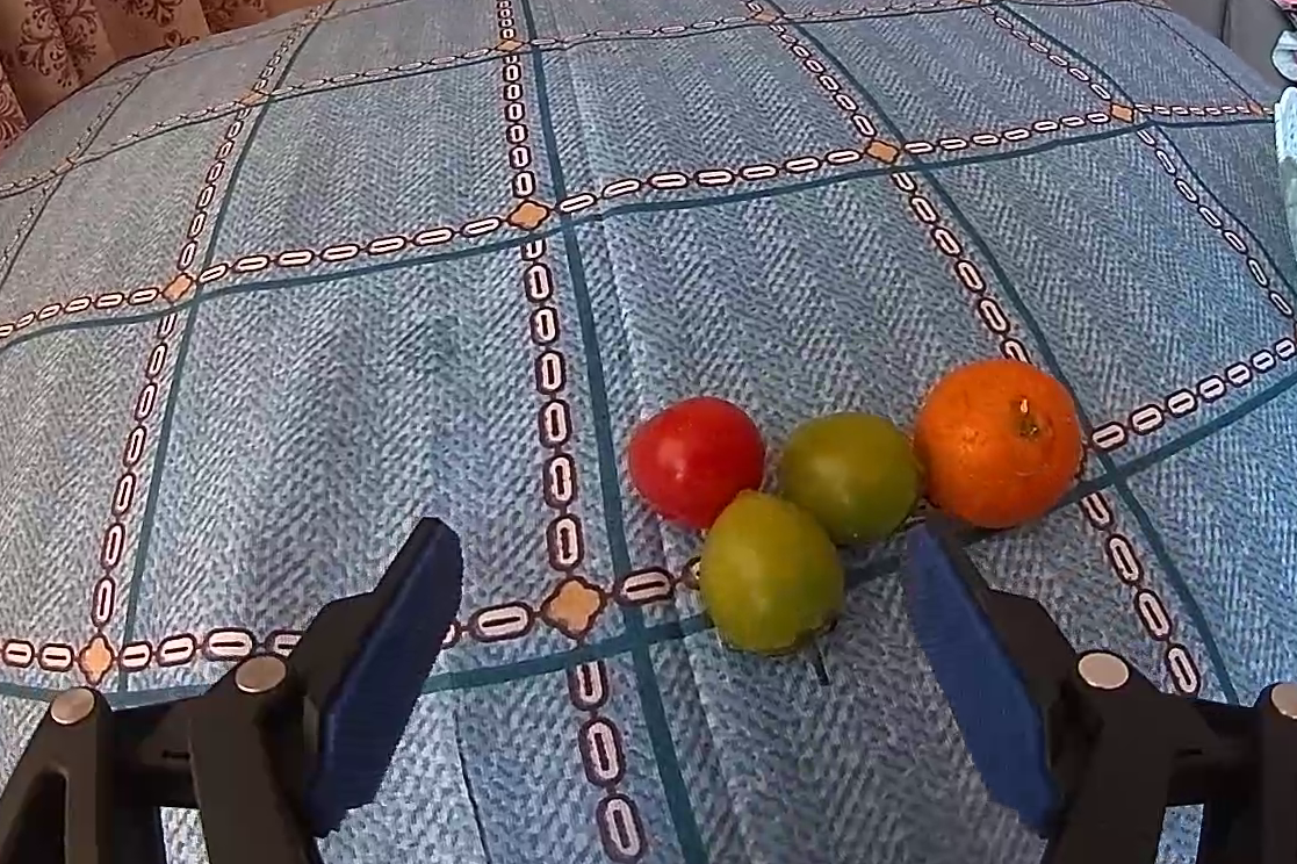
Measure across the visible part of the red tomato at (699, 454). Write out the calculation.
Physical size ~ 2.8 cm
Edge pixels: (644, 499), (748, 416)
Size in pixels = sqrt((748 - 644)**2 + (499 - 416)**2) = 133 px
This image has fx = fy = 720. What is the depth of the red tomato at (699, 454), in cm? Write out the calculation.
Depth = focal length * physical size / size in pixels = 720 * 2.8 / 133 = 15.2 cm
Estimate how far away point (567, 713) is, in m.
0.13
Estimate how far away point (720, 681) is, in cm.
13.2
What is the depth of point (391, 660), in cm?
8.2
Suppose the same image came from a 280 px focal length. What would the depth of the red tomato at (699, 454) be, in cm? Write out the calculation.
Depth = focal length * physical size / size in pixels = 280 * 2.8 / 133 = 5.9 cm
